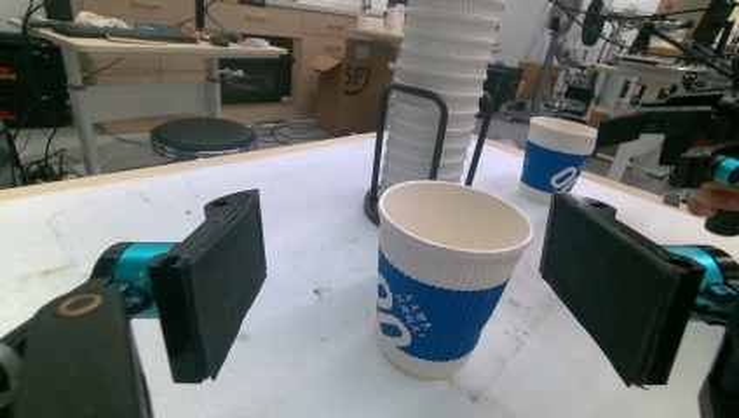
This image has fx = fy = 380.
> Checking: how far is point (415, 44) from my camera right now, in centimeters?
Around 30 cm.
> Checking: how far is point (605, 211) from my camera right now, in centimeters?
Around 9 cm.
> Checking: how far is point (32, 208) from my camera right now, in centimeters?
Around 31 cm.
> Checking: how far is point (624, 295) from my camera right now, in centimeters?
Around 8 cm.
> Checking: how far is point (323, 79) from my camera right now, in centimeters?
Around 281 cm.
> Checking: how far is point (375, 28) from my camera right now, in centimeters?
Around 242 cm.
